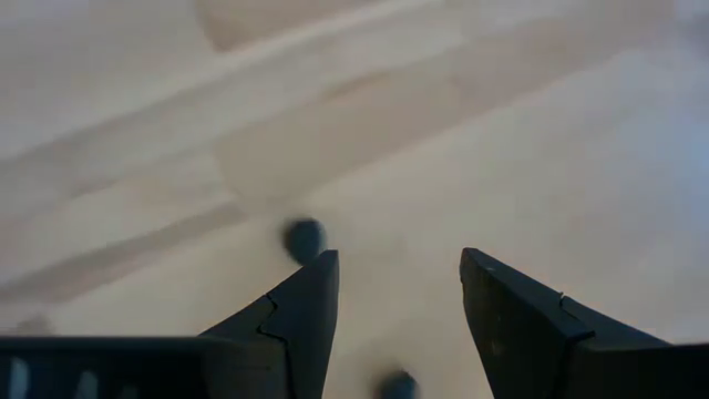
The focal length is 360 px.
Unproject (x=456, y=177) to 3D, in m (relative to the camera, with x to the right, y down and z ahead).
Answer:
(0.065, -0.017, 0.237)

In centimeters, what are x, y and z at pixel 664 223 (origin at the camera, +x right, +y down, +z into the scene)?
(23.7, 1.5, 27.5)

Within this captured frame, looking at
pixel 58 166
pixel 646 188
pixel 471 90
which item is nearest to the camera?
pixel 58 166

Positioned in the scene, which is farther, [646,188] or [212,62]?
[646,188]

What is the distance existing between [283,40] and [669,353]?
0.223 metres

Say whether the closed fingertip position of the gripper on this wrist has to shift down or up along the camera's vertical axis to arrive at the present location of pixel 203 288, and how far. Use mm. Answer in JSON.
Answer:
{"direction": "down", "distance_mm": 28}

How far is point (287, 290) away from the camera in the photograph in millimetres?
76

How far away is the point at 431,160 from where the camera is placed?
233 millimetres

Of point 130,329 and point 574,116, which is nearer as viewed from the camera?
point 130,329

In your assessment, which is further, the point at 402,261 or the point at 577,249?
the point at 577,249

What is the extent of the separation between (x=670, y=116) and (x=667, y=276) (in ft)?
0.411

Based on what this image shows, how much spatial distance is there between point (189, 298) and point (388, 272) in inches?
4.53

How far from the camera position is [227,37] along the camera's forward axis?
0.677 ft

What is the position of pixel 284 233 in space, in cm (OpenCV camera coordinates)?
(-4.3, 1.7, 21.0)

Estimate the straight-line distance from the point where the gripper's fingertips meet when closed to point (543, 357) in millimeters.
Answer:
57

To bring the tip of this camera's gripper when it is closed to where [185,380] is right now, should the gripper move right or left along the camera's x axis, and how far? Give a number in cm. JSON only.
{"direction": "left", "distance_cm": 2.8}

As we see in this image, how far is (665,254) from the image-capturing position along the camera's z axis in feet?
0.898

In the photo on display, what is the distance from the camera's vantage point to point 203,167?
0.658ft

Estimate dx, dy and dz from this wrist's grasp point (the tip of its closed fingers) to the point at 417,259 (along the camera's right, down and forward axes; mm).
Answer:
(27, 17, 118)

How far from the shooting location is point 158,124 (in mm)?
196

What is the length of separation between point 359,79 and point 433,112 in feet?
0.174

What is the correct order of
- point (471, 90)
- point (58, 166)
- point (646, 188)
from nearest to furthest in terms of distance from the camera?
1. point (58, 166)
2. point (471, 90)
3. point (646, 188)

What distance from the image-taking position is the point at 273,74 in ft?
0.694

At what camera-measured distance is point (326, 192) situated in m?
0.216

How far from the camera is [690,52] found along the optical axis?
288mm

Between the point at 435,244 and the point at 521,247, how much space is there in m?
0.064

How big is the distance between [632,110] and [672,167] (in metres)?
0.058
